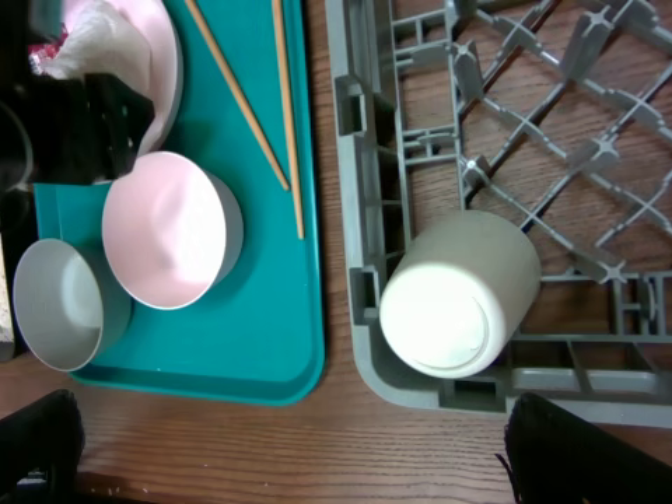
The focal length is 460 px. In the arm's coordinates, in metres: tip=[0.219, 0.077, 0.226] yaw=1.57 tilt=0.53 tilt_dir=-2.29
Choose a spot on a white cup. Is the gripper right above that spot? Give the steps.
White cup: pixel (462, 286)
Where the gripper would land: (403, 305)
Gap right in the image ≈ 0.025 m
Gap up in the image ≈ 0.011 m
Image right, in the arm's axes = (cos(yaw), sin(yaw)) = (cos(1.57), sin(1.57)) = (0.001, 1.000)
Image up, in the arm's axes = (-sin(yaw), cos(yaw)) = (-1.000, 0.001)
Move = gap right × image right + gap up × image up = 0.025 × (0.001, 1.000) + 0.011 × (-1.000, 0.001) = (-0.011, 0.025) m
Goal = tip + move = (0.219, 0.077) + (-0.011, 0.025) = (0.208, 0.102) m
Length of the move = √((-0.011)² + 0.025²) = 0.027 m
Lined up (within 0.02 m)? 0.027 ≥ 0.02, so no
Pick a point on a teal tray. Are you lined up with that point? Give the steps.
Teal tray: pixel (233, 349)
Where the gripper would land: (403, 305)
Gap right in the image ≈ -0.162 m
Gap up in the image ≈ -0.073 m
Image right, in the arm's axes = (cos(yaw), sin(yaw)) = (cos(1.57), sin(1.57)) = (0.001, 1.000)
Image up, in the arm's axes = (-sin(yaw), cos(yaw)) = (-1.000, 0.001)
Move = gap right × image right + gap up × image up = -0.162 × (0.001, 1.000) + (-0.073) × (-1.000, 0.001) = (0.073, -0.162) m
Goal = tip + move = (0.219, 0.077) + (0.073, -0.162) = (0.292, -0.085) m
Length of the move = √(0.073² + (-0.162)²) = 0.178 m
Lined up (within 0.02 m)? 0.178 ≥ 0.02, so no
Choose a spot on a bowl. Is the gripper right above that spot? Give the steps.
Bowl: pixel (174, 223)
Where the gripper would land: (403, 305)
Gap right in the image ≈ -0.214 m
Gap up in the image ≈ 0.032 m
Image right, in the arm's axes = (cos(yaw), sin(yaw)) = (cos(1.57), sin(1.57)) = (0.001, 1.000)
Image up, in the arm's axes = (-sin(yaw), cos(yaw)) = (-1.000, 0.001)
Move = gap right × image right + gap up × image up = -0.214 × (0.001, 1.000) + 0.032 × (-1.000, 0.001) = (-0.032, -0.214) m
Goal = tip + move = (0.219, 0.077) + (-0.032, -0.214) = (0.187, -0.137) m
Length of the move = √((-0.032)² + (-0.214)²) = 0.216 m
Lined up (within 0.02 m)? 0.216 ≥ 0.02, so no
